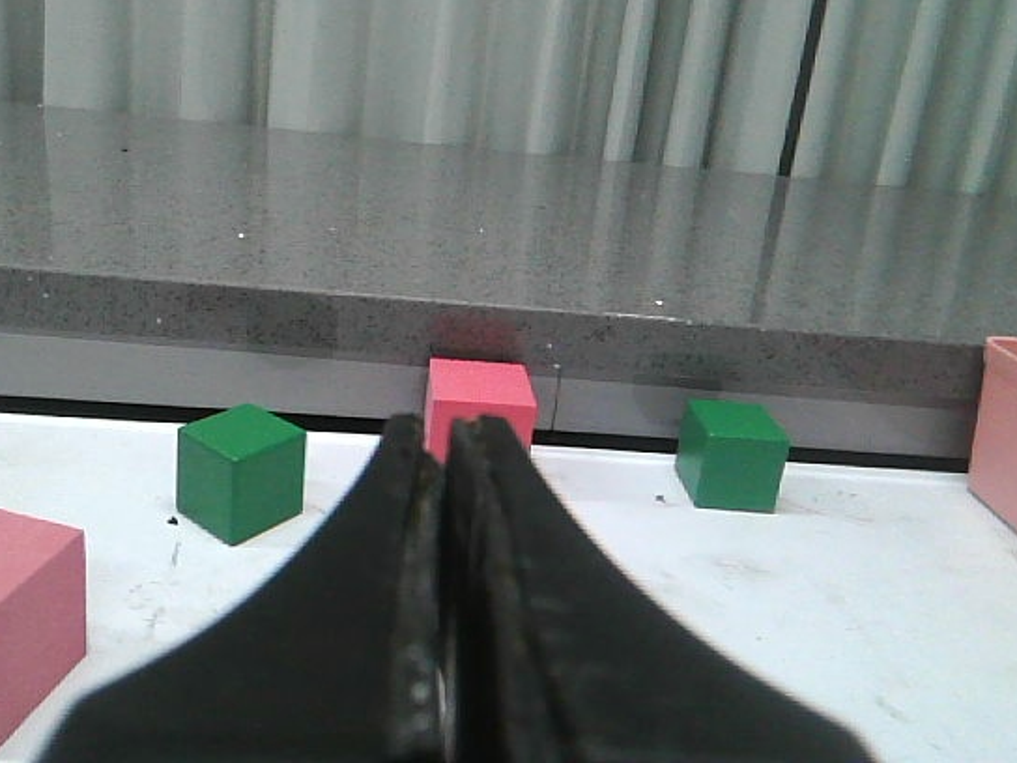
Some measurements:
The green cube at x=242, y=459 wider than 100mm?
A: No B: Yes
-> A
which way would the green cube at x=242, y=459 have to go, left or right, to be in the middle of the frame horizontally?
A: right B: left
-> A
